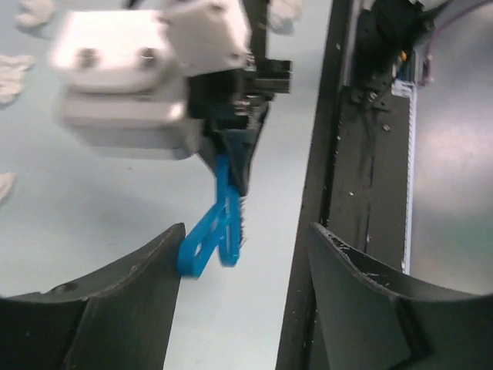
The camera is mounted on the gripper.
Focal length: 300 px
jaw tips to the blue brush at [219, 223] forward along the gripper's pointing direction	1.1 inches
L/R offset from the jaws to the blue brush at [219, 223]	left: 0.7 inches
